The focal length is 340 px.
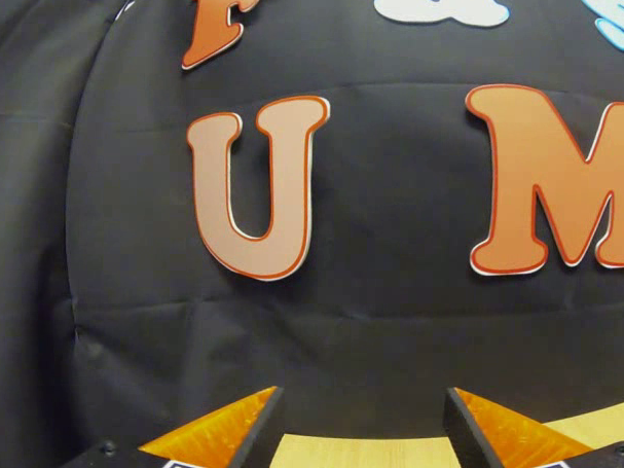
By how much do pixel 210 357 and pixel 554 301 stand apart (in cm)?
64.9

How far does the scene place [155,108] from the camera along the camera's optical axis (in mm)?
553

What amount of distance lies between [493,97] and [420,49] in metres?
0.137

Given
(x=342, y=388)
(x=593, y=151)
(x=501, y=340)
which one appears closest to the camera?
(x=593, y=151)

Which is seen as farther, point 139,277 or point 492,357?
point 139,277

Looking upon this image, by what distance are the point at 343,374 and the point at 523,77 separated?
63.8cm

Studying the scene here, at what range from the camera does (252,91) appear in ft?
1.611

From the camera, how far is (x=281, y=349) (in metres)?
0.554

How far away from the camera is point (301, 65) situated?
46.1 cm

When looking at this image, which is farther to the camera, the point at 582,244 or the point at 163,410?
the point at 163,410

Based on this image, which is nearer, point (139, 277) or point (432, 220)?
point (432, 220)

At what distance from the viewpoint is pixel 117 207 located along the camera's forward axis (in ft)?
1.891

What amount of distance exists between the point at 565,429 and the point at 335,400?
0.522 m

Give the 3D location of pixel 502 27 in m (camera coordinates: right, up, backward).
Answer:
(0.276, 0.385, -0.358)

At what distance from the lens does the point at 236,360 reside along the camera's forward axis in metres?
0.589

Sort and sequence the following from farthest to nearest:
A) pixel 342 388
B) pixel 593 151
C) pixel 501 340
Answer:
pixel 342 388
pixel 501 340
pixel 593 151

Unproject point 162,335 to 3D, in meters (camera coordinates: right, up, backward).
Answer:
(-0.317, -0.228, -0.604)

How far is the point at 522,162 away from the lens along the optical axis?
1.271ft

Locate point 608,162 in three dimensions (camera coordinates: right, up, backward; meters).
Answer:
(0.444, 0.139, -0.341)

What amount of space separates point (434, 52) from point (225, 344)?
673 mm

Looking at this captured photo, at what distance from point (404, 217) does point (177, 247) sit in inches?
16.19

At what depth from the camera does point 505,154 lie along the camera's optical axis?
1.292ft

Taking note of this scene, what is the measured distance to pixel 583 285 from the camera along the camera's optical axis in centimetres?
38.9
